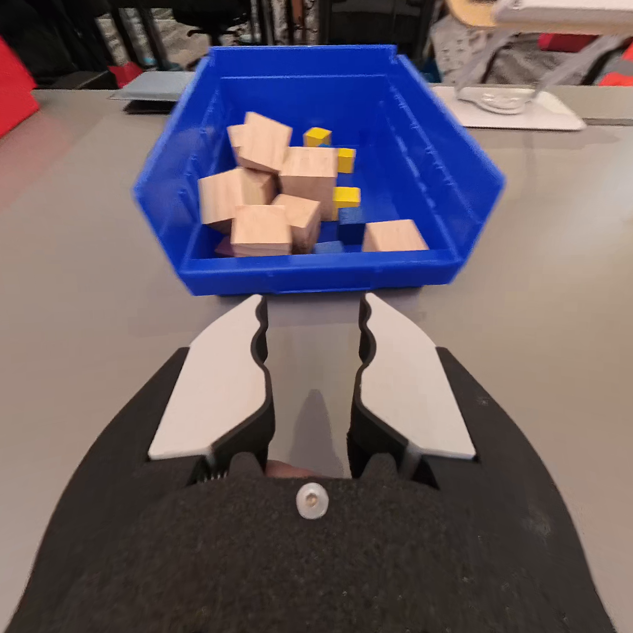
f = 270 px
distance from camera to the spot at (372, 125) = 36.1cm
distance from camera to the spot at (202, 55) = 278.9cm
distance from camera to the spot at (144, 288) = 23.9cm
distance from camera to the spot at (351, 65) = 31.3cm
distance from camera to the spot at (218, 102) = 29.0cm
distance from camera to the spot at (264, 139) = 24.4cm
